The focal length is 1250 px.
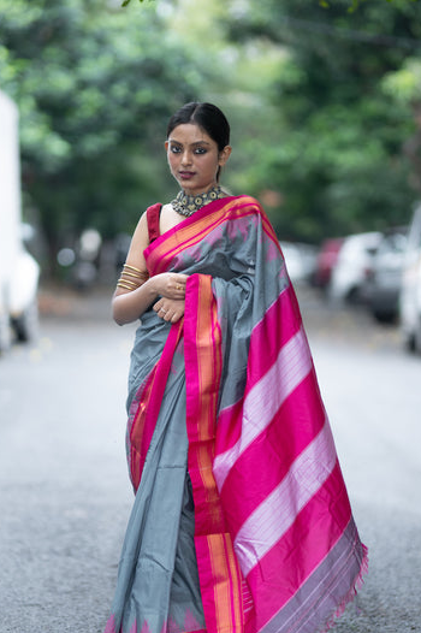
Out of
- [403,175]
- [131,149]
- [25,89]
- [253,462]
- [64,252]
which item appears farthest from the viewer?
[64,252]

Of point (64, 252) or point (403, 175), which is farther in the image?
point (64, 252)

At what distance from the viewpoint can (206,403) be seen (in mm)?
3844

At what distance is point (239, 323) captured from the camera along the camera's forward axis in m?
3.87

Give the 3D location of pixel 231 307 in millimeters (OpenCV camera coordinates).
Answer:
(66, -28, 3906)

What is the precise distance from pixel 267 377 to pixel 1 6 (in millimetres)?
19085

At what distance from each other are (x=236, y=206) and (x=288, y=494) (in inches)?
35.3

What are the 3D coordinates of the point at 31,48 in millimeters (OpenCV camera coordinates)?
(-3342, -5001, 23563)

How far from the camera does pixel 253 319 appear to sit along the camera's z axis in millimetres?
3851

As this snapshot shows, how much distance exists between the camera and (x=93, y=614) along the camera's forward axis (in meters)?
4.91

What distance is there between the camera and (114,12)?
30446mm

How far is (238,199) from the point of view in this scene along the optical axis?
153 inches

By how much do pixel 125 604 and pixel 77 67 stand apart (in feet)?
71.1

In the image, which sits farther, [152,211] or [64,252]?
[64,252]

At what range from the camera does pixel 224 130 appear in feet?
13.1

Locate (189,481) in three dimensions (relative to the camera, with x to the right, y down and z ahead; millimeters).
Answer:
(-66, 516, 3890)

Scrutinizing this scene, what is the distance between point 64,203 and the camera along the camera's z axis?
120ft

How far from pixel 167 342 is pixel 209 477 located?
0.44 m

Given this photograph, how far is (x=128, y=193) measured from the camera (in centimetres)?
3958

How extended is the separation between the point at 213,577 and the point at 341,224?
46.8 meters

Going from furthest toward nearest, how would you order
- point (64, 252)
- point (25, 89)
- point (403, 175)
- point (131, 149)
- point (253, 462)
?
1. point (64, 252)
2. point (131, 149)
3. point (403, 175)
4. point (25, 89)
5. point (253, 462)

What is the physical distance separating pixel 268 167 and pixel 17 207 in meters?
14.4

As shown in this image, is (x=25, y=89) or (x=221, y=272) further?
(x=25, y=89)
